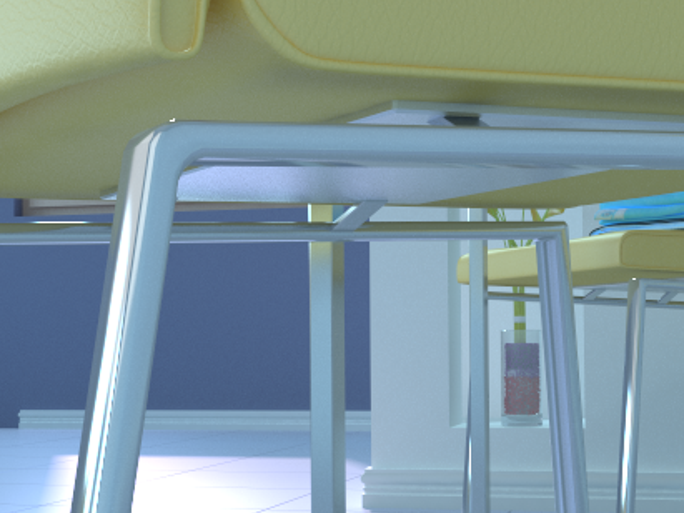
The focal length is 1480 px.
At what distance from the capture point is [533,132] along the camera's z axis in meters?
0.43

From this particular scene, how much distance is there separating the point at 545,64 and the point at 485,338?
45.1 inches

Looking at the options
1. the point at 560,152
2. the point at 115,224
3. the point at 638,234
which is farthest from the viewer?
the point at 638,234

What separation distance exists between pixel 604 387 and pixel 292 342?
97.8 inches

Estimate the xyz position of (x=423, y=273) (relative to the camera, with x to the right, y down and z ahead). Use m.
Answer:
(0.13, 0.03, 2.39)

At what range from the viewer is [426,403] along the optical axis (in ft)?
7.78

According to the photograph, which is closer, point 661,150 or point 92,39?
point 92,39

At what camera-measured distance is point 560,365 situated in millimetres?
864

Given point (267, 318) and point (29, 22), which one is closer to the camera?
point (29, 22)

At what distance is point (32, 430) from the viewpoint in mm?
4815

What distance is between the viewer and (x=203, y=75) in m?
0.43

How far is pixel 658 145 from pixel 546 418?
2.22 meters

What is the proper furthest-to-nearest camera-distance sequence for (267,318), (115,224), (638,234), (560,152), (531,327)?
(267,318)
(531,327)
(638,234)
(560,152)
(115,224)

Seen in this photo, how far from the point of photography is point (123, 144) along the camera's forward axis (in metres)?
0.54

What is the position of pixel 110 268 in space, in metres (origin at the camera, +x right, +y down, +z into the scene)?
(-0.06, 0.00, 0.39)

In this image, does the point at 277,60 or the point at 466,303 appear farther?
the point at 466,303

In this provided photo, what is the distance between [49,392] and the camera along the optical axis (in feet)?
16.1

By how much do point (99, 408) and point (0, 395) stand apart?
4.73m

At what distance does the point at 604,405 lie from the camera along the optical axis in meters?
2.30

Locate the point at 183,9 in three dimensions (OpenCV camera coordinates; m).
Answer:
(-0.04, -0.06, 0.39)

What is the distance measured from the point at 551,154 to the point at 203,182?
244 millimetres

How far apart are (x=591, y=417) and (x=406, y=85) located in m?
1.94

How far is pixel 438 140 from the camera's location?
1.36ft
